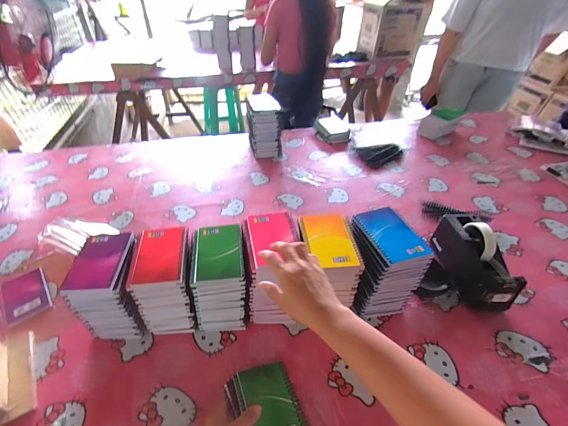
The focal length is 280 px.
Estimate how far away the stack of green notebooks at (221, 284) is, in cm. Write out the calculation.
Edge pixels: (213, 226), (221, 331)
True span ≈ 20.7 cm
Span in pixels = √((221 − 213)² + (331 − 226)²) = 105 px
Depth = focal length × true span ÷ span in pixels = 280 × 20.7 ÷ 105 = 55.2 cm
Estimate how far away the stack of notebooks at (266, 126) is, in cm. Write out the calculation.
Edge pixels: (264, 92), (263, 158)
True span ≈ 23.6 cm
Span in pixels = √((264 − 263)² + (158 − 92)²) = 66 px
Depth = focal length × true span ÷ span in pixels = 280 × 23.6 ÷ 66 = 100.1 cm
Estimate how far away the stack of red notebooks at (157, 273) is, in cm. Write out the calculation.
Edge pixels: (155, 229), (163, 333)
True span ≈ 20.5 cm
Span in pixels = √((163 − 155)² + (333 − 229)²) = 104 px
Depth = focal length × true span ÷ span in pixels = 280 × 20.5 ÷ 104 = 55.2 cm
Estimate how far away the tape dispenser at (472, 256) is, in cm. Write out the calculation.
Edge pixels: (437, 224), (514, 301)
True span ≈ 23.1 cm
Span in pixels = √((514 − 437)² + (301 − 224)²) = 109 px
Depth = focal length × true span ÷ span in pixels = 280 × 23.1 ÷ 109 = 59.3 cm
